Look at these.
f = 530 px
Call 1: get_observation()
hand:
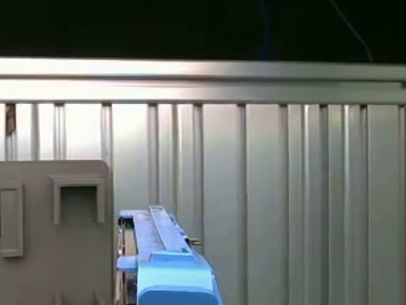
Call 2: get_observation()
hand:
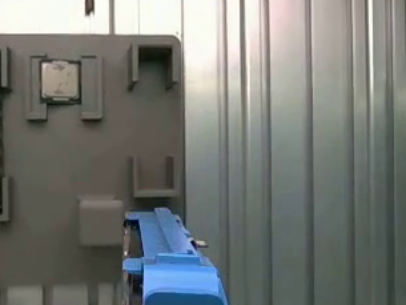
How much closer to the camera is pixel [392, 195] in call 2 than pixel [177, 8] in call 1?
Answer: 0.810 m
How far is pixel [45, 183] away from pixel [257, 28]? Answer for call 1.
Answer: approx. 1.068 m
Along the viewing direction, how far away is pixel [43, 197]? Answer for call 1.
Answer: approx. 0.418 m
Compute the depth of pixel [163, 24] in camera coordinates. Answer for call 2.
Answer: approx. 0.477 m
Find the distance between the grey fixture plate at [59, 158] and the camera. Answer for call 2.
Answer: approx. 0.444 m
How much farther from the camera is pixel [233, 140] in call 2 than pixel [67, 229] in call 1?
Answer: 0.066 m
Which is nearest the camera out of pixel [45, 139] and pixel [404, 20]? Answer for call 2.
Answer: pixel [45, 139]
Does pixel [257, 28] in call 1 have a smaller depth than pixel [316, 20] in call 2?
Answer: no
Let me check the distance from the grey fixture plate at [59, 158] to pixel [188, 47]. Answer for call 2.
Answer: approx. 0.153 m
